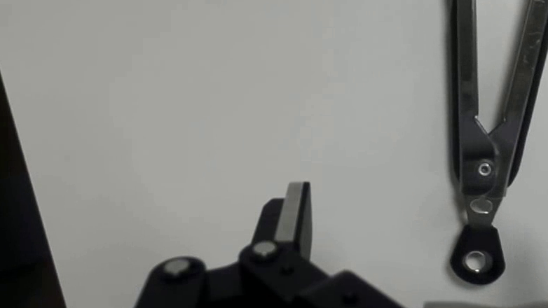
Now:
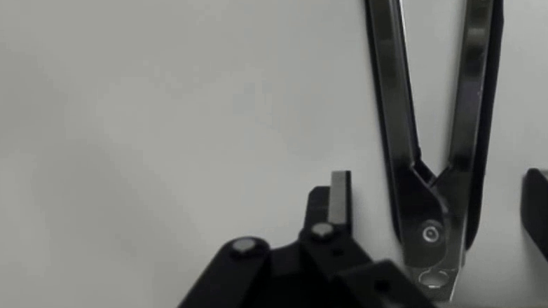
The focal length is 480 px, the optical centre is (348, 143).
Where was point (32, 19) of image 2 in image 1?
out of view
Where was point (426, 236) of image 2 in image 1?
[480, 171]
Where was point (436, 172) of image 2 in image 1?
[489, 127]
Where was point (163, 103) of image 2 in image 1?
[272, 57]
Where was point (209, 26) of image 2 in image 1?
[320, 1]
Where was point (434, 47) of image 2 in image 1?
[497, 34]
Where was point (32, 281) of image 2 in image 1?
[134, 195]
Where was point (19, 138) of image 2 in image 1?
[142, 76]
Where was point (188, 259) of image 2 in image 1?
[275, 184]
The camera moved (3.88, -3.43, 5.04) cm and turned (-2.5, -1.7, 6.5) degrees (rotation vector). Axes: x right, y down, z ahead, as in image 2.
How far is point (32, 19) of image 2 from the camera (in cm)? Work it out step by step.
Same point in image 1: out of view, so can't triangulate
Estimated depth ≈ 21.0 cm
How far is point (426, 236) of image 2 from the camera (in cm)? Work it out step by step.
Same point in image 1: (480, 171)
Lens distortion: small
Corrected for the turn = (480, 171) rotated by (2.5, 1.7, -6.5) degrees = (496, 134)
Disparity in y = 134 − 236 = -102 px
Pixels from centre = 134 − 143 = -9 px
Depth = (focal length × move down − pixels from centre × move ahead) / disparity = (480 × (-3.43) − (-9) × 5.04) / (-102) = (-1646.4 − (-45.36)) / (-102) = -1601.04 / (-102) = 15.7 cm
